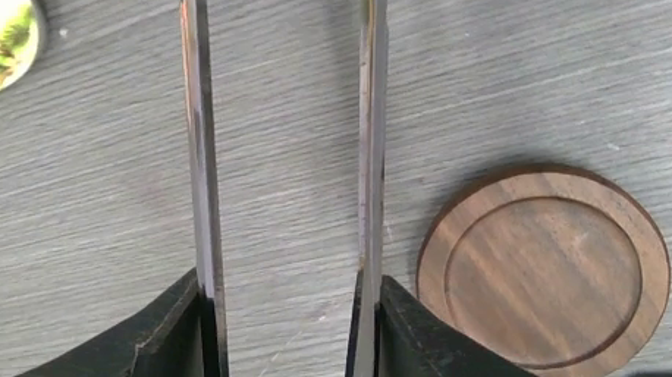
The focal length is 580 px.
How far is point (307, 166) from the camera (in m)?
0.236
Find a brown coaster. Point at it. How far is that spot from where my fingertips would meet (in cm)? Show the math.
Where the fingertips would meet: at (290, 284), depth ≈ 14.9 cm
Brown coaster: at (545, 263), depth ≈ 21.1 cm
Forward = object depth − fingertip depth = 21.1 − 14.9 = 6.2 cm
Right of the fingertips ≈ 9.2 cm
Down from the fingertips ≈ 0.0 cm
Distance = √(forward² + right² + down²) = √(6.2² + 9.2² + 0.0²) = 11.1 cm
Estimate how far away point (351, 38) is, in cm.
21.9
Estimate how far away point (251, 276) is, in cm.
25.4
